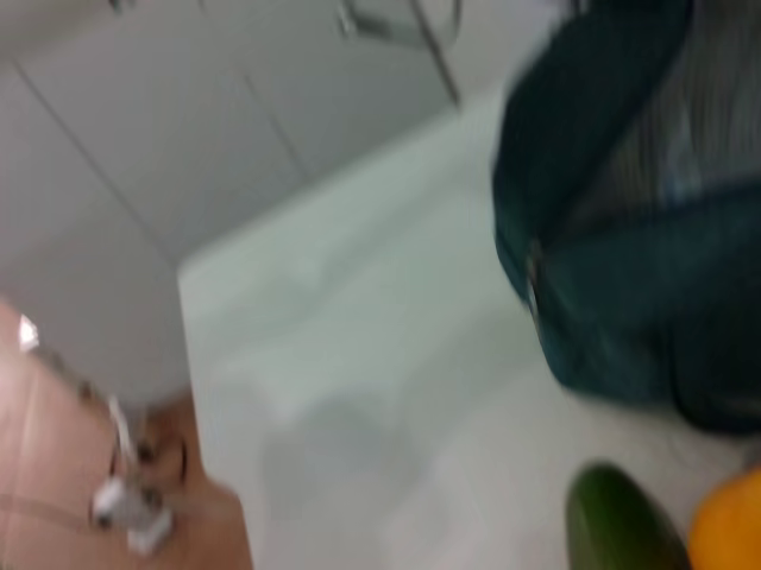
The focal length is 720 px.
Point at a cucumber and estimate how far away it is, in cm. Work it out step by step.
Pixel: (620, 531)
Endpoints: (566, 517), (666, 517)
Apparent span = 666 − 566 = 100 px
Actual span ≈ 4.6 cm
Distance from the camera = focal length × actual span / apparent span = 720 × 4.6 / 100 = 33.1 cm
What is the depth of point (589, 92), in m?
0.342
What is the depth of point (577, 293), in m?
0.336
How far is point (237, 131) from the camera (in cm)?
162.2
